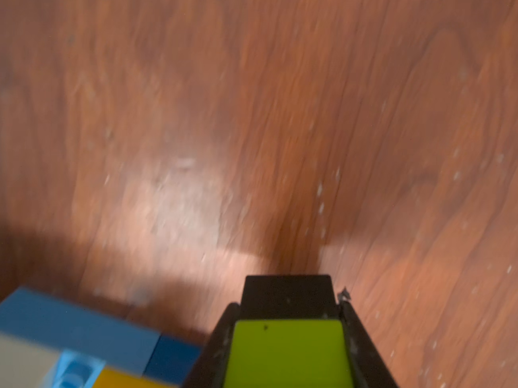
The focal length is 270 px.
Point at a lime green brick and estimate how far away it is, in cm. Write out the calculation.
Pixel: (288, 368)
Opposite edges: (227, 364), (348, 364)
Size in the image = 348 − 227 = 121 px
Physical size ≈ 3.1 cm
Distance from the camera = focal length × physical size ÷ size in the image = 270 × 3.1 ÷ 121 = 6.9 cm
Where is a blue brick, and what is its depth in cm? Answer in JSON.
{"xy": [33, 317], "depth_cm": 10.8}
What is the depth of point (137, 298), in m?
0.119
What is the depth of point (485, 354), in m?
0.140
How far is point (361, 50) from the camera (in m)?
0.092
